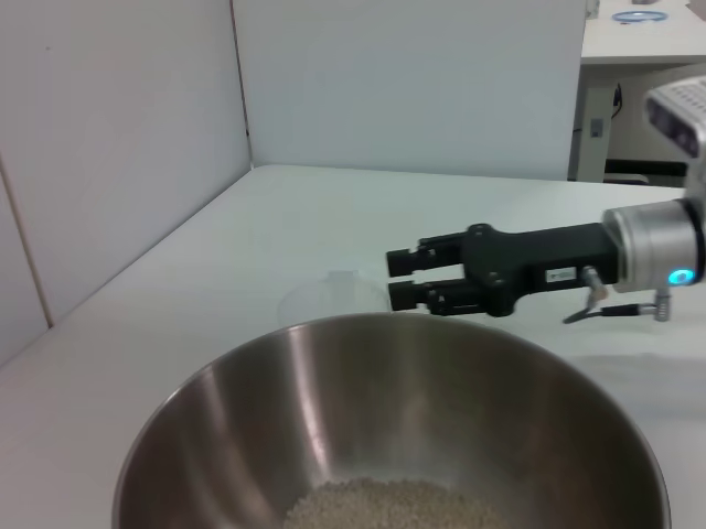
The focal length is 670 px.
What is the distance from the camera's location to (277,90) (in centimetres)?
83.8

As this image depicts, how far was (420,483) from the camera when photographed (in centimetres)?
38.2

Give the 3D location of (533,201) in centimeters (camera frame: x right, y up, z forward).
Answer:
(20.5, 7.3, 73.6)

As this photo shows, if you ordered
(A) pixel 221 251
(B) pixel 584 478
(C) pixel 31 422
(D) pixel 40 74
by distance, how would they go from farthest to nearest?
(A) pixel 221 251
(D) pixel 40 74
(C) pixel 31 422
(B) pixel 584 478

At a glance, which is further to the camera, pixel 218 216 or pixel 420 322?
pixel 218 216

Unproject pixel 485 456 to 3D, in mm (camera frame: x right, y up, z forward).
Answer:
(77, -105, 372)

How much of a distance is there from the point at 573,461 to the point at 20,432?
0.347m

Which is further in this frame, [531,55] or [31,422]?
[531,55]

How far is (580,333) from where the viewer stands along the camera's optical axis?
511mm

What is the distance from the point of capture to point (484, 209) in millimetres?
723

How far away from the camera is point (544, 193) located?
0.753 metres

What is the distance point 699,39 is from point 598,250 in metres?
1.554

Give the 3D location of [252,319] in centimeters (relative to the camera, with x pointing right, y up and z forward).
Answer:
(-7.7, -4.3, 55.6)

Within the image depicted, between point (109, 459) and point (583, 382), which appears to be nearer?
point (583, 382)

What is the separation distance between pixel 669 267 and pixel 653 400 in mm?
94

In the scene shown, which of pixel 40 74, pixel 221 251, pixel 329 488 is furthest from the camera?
pixel 221 251

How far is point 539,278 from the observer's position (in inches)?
16.53

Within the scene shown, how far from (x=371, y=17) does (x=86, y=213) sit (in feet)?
1.282

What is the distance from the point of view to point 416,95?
79.3 cm

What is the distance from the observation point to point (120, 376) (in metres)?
0.496

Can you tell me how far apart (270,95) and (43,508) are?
58.1 cm

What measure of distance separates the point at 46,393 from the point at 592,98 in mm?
1570

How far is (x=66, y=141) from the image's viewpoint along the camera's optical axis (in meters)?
0.555
